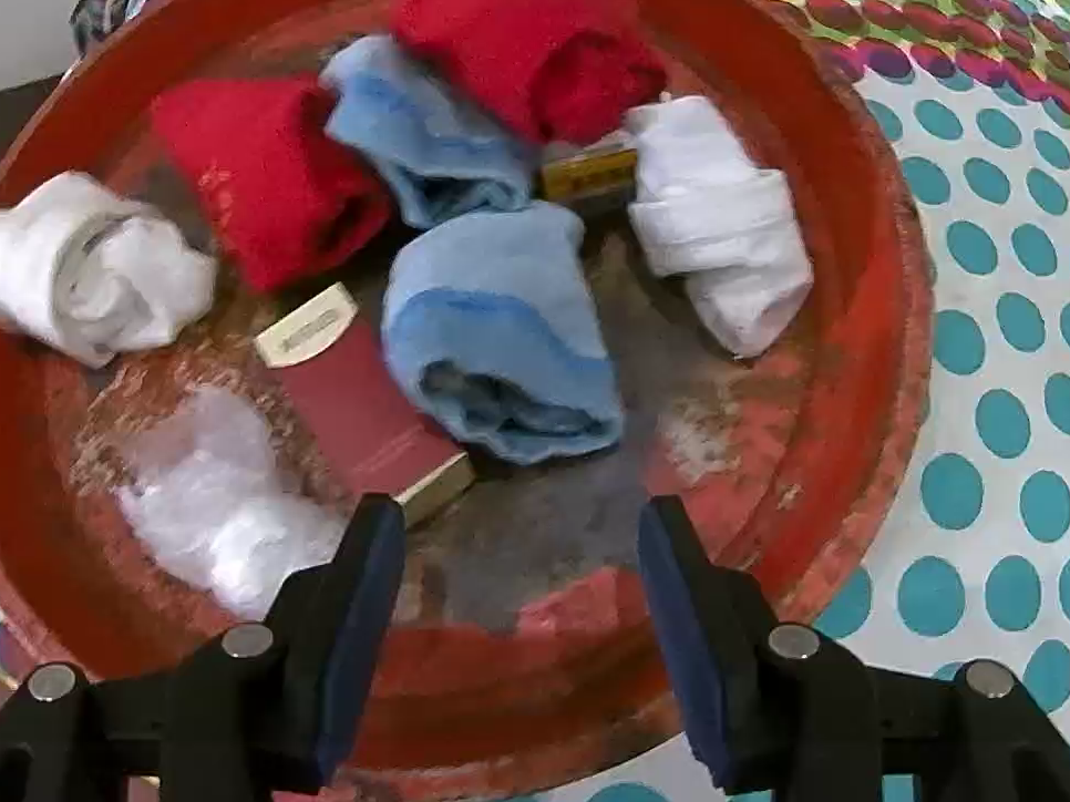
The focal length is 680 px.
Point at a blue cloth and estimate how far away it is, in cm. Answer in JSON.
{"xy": [490, 320], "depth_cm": 15.0}
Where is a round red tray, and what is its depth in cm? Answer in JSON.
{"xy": [521, 676], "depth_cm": 15.4}
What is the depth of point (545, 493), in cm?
17.7
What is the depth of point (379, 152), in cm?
16.4
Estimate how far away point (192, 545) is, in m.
0.138
